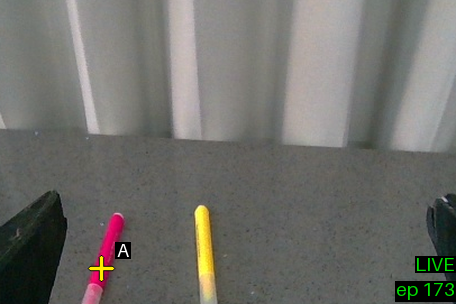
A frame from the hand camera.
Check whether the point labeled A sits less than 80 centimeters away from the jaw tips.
Yes

